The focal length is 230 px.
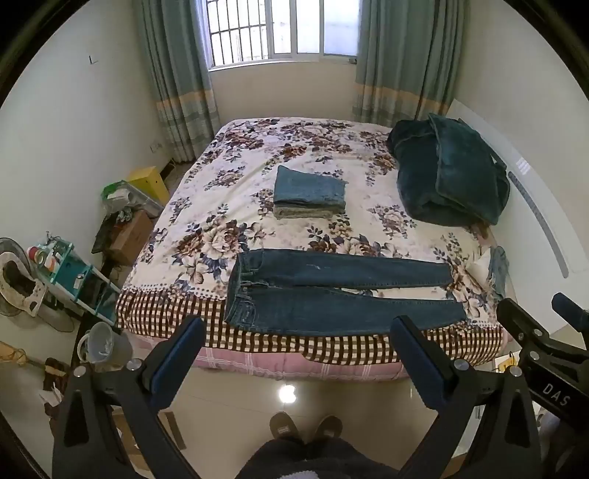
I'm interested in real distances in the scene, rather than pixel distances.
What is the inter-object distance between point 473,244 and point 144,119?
277.7 cm

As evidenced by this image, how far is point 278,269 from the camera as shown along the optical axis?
32.88 inches

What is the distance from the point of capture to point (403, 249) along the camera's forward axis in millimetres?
873

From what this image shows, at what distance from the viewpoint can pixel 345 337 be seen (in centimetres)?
69.2

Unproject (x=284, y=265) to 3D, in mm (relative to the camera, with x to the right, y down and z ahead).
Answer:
(-41, 56, 844)

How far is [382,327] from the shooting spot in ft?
2.287

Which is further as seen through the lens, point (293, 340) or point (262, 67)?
point (262, 67)

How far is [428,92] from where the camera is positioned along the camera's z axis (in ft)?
4.337

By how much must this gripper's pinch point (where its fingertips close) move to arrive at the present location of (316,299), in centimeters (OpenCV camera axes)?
(7.0, 13.5, 63.3)

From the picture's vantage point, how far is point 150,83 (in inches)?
55.25

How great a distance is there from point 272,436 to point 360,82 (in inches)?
97.74

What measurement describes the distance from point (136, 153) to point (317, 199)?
188.6 centimetres

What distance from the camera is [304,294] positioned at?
777 millimetres

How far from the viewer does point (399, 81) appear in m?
1.346

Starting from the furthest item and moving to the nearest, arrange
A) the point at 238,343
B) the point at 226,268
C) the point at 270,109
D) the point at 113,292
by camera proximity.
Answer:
the point at 270,109 > the point at 113,292 > the point at 226,268 > the point at 238,343

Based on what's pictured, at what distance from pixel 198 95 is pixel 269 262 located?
6.033ft

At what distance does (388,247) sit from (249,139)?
47.13 inches

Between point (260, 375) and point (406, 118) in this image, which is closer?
point (260, 375)

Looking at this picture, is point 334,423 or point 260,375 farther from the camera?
point 334,423

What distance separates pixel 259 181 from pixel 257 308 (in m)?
0.684

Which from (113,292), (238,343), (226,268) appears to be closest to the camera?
(238,343)

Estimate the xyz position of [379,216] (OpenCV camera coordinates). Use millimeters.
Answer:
(387, -157, 985)

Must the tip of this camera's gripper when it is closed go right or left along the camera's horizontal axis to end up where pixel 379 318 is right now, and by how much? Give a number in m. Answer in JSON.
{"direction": "right", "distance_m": 0.290}

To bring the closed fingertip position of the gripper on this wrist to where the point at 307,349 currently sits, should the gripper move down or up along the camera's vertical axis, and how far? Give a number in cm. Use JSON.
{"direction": "down", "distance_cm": 28.1}

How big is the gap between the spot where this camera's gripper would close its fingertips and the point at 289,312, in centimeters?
62.8

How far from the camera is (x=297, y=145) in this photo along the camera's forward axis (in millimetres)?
1350

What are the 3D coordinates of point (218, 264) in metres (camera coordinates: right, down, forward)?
(-0.302, 0.053, 0.851)
